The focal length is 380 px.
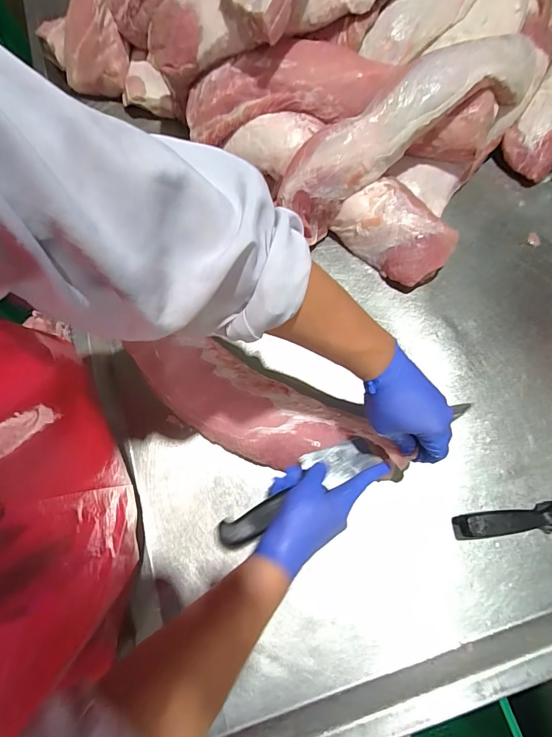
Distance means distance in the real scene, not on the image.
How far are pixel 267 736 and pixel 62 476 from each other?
1.242 feet

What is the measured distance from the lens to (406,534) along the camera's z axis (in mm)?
496

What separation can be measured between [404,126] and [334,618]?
2.240ft

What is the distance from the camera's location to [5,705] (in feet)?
0.693

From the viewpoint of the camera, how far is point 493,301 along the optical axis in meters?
0.610

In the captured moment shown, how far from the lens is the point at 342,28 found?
23.77 inches

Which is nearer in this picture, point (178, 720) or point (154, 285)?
point (154, 285)

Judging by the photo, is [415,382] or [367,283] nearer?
[415,382]

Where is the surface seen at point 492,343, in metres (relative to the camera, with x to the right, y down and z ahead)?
(0.335, -0.038, 0.580)

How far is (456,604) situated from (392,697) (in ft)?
0.412

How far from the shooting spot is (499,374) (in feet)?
1.837

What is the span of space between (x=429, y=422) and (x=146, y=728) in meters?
0.341

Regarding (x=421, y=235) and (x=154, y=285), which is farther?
(x=421, y=235)

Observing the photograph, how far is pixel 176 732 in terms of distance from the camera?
283 mm

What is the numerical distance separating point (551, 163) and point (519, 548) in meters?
0.639

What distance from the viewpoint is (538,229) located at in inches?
25.78

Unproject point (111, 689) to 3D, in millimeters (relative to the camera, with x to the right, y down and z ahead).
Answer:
(-131, 257, 301)

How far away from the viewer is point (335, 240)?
658mm

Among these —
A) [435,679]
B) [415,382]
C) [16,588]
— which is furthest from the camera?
[435,679]

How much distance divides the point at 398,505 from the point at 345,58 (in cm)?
68.2

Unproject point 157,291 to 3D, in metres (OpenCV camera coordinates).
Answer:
(-0.079, -0.052, 0.252)

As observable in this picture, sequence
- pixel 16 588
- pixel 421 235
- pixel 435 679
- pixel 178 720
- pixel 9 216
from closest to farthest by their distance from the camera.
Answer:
pixel 9 216
pixel 16 588
pixel 178 720
pixel 435 679
pixel 421 235

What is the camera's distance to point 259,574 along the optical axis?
368 mm
